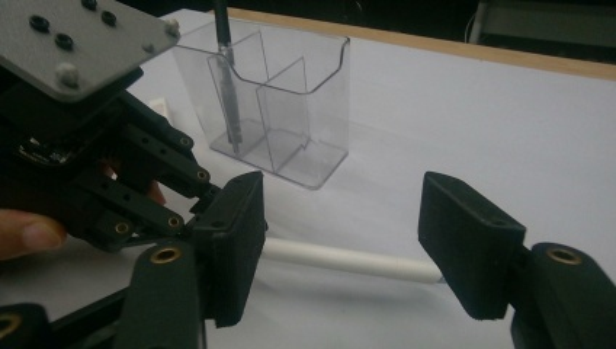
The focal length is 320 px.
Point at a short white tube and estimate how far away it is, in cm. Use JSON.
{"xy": [288, 250], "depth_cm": 17.9}
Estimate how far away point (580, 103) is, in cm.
32.3
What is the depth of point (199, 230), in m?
0.07
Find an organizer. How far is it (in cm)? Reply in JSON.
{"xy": [268, 86], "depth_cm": 20.8}
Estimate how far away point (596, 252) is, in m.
0.20
